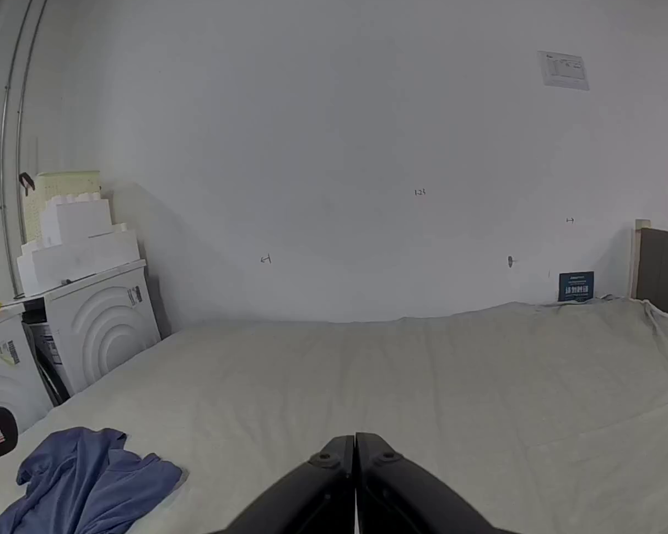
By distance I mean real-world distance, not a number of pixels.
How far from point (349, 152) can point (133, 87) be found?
4.173ft

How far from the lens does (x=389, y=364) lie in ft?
2.589

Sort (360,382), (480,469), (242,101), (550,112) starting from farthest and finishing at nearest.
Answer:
(242,101) → (550,112) → (360,382) → (480,469)

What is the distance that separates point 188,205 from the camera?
1.345 m

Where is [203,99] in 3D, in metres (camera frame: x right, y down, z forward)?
(-0.602, -0.771, 1.240)

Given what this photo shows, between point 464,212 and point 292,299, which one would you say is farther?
point 292,299

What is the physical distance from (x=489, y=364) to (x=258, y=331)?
838 mm

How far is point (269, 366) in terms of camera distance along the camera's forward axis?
2.823 feet

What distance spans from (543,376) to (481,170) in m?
0.784

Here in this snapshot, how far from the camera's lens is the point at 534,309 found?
1.003 metres

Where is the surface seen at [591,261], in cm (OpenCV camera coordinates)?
(105.8, -5.2, 101.0)

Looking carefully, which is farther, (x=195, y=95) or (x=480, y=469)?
(x=195, y=95)

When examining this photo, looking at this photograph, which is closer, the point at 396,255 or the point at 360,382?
the point at 360,382

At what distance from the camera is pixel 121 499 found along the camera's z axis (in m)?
0.346

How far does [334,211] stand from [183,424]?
0.900m

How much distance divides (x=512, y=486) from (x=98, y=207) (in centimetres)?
162.7

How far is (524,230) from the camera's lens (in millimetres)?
1064

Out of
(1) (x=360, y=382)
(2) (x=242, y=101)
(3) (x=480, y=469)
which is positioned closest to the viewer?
(3) (x=480, y=469)

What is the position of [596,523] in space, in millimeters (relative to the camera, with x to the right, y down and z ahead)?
(350, 337, 215)

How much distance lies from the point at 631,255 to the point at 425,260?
3.068 ft

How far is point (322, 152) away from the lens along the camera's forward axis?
3.868 ft

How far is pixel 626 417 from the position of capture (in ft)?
1.214

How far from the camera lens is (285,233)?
1.269m
